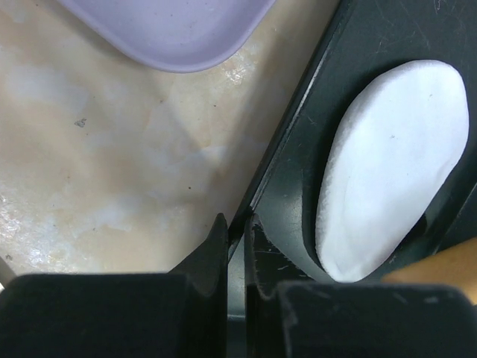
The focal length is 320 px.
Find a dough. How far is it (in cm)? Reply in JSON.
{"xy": [399, 142], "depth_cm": 19.4}
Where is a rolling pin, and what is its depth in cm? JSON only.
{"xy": [476, 266], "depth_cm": 22.1}
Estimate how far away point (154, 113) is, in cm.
13.6
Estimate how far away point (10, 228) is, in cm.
12.8
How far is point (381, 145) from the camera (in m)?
0.188
